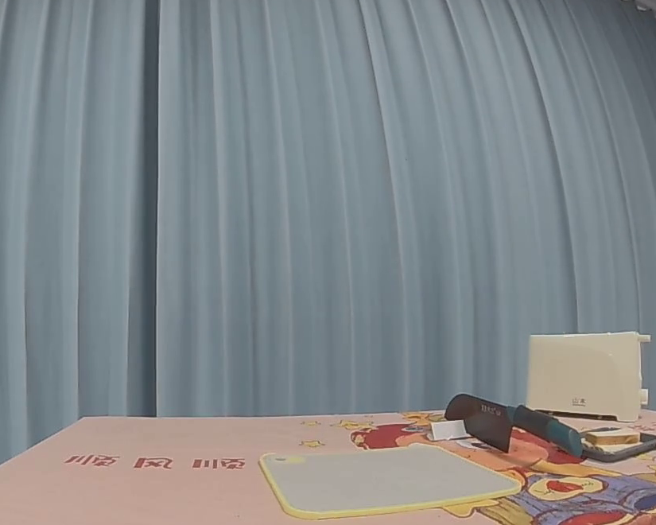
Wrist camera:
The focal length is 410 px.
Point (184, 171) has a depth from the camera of 52.0 in.
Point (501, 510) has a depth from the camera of 13.5 in.
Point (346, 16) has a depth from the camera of 64.3 in.
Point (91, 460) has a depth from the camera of 16.3 in.
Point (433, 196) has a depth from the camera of 60.3 in.
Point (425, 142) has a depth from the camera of 61.7 in.
